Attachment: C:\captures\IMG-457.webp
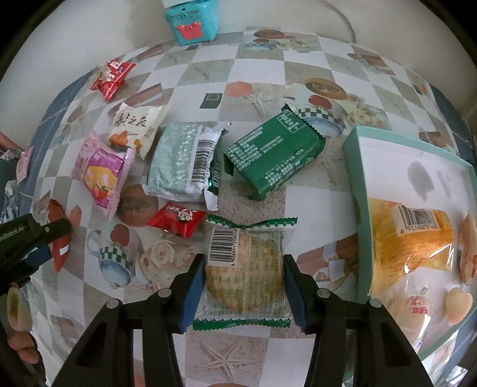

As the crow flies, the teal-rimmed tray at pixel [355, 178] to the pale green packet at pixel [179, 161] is 14 centimetres.
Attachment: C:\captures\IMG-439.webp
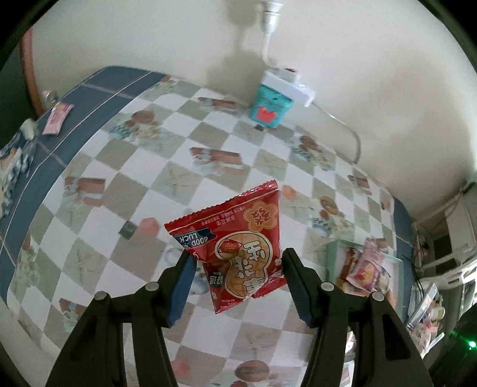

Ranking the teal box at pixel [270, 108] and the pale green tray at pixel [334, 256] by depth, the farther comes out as the teal box.
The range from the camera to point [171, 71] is 39 centimetres.
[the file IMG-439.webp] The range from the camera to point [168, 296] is 7 centimetres.
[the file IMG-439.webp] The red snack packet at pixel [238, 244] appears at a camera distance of 11 centimetres.
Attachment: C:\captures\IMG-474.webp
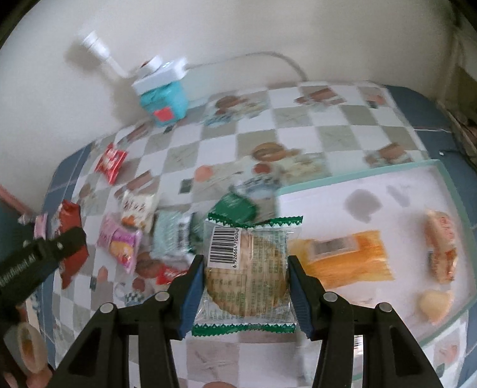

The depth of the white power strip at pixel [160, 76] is 30 centimetres.
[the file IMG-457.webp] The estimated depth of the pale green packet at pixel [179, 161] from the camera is 13 centimetres.
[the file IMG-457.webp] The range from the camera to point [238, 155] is 12 centimetres.
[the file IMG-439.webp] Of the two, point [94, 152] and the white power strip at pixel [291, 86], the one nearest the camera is point [94, 152].
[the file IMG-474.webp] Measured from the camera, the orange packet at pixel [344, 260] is 15 centimetres away.
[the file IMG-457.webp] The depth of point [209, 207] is 13 centimetres.
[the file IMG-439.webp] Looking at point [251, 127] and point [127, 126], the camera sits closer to point [127, 126].
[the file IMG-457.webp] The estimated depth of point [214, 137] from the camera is 13 centimetres.
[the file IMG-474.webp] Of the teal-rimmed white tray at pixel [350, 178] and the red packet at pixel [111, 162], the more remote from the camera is the red packet.
